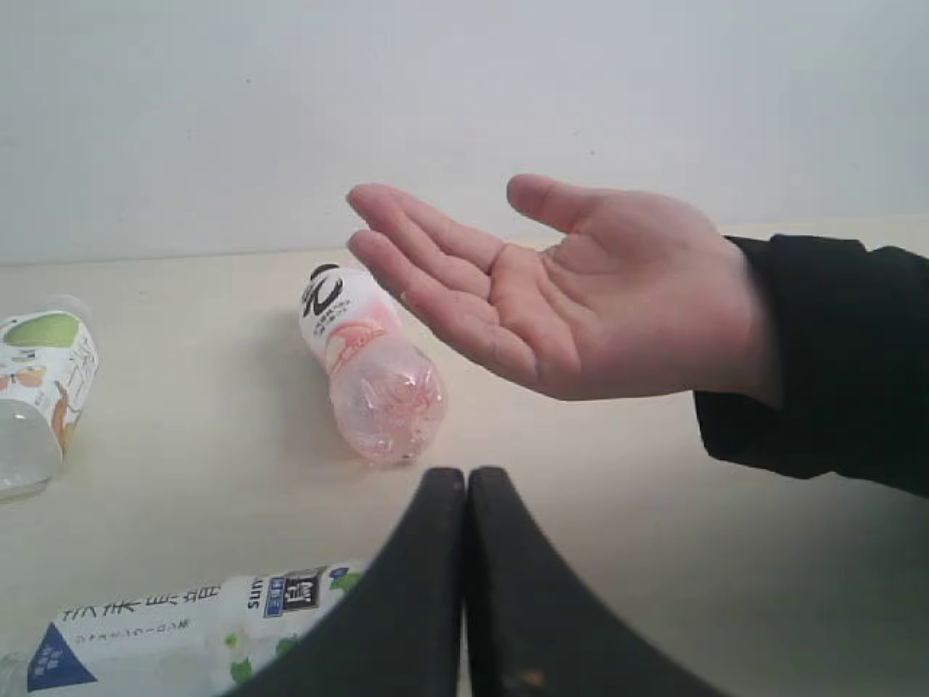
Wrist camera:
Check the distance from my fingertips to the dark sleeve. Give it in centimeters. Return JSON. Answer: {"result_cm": 16.3}
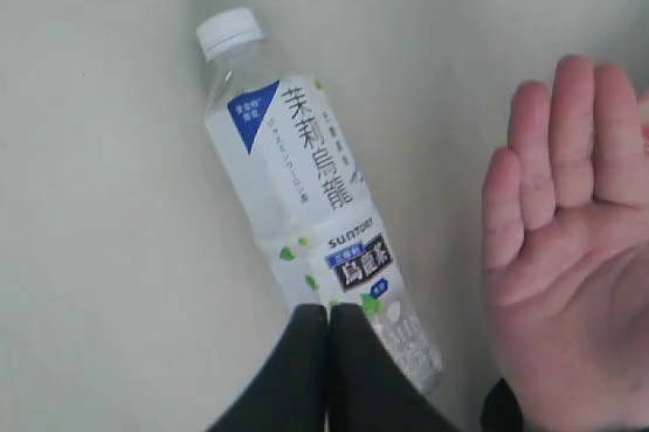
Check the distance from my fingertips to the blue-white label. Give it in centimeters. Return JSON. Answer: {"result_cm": 15.0}
